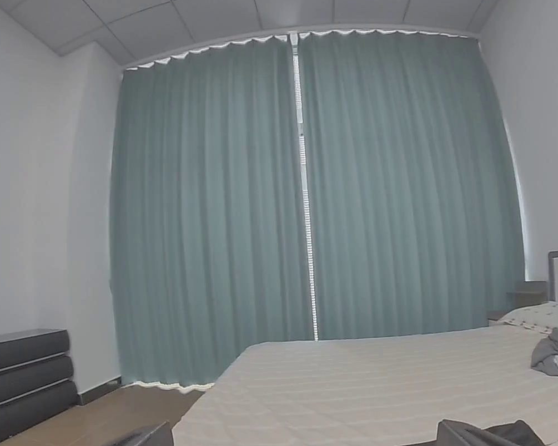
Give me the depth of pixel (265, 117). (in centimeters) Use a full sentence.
Seen from the camera, pixel (265, 117) lies at a depth of 228.1 cm.
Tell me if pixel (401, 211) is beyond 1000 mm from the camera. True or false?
True.
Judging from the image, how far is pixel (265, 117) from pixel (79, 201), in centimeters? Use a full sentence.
Between pixel (265, 117) and pixel (79, 201), the distance is 156.6 cm.
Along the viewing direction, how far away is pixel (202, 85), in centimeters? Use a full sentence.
From the viewpoint of this photo, pixel (202, 85) is 245.4 cm away.
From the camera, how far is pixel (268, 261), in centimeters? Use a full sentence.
Pixel (268, 261) lies at roughly 204.6 cm from the camera.
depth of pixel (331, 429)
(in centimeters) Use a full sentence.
From the viewpoint of this photo, pixel (331, 429) is 53.0 cm away.
